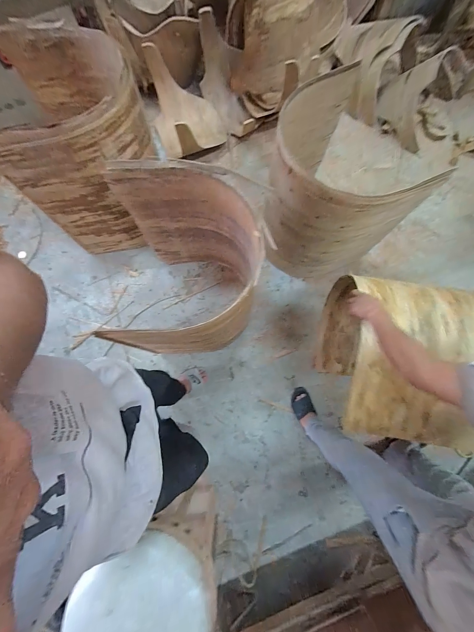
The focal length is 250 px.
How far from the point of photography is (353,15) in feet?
5.854

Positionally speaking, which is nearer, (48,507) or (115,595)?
(48,507)

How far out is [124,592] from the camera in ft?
1.853

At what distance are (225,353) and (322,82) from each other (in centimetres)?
123.1

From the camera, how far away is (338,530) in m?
1.118

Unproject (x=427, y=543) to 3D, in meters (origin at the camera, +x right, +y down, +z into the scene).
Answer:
(0.386, 0.462, 0.505)

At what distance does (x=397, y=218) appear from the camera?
3.390 feet

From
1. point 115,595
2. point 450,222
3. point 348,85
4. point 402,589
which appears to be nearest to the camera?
point 115,595

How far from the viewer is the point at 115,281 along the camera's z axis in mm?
1402

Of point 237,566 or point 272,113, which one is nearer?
point 237,566

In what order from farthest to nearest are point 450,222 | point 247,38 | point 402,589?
point 450,222 > point 247,38 > point 402,589

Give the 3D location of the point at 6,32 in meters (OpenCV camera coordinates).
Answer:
(-0.905, -1.111, 0.978)

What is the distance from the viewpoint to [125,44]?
55.98 inches

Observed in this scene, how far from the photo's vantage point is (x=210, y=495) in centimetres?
114.1

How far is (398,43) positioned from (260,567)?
293.3 centimetres

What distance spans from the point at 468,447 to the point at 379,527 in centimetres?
44.2

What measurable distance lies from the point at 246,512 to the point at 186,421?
486 mm

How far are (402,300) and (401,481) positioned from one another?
21.77 inches

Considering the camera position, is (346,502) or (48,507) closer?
(48,507)

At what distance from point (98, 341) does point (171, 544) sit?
0.988m

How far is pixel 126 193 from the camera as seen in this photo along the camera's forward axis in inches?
35.81

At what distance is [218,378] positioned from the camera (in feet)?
4.234

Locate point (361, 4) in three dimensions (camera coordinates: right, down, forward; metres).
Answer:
(0.879, -2.209, 1.765)
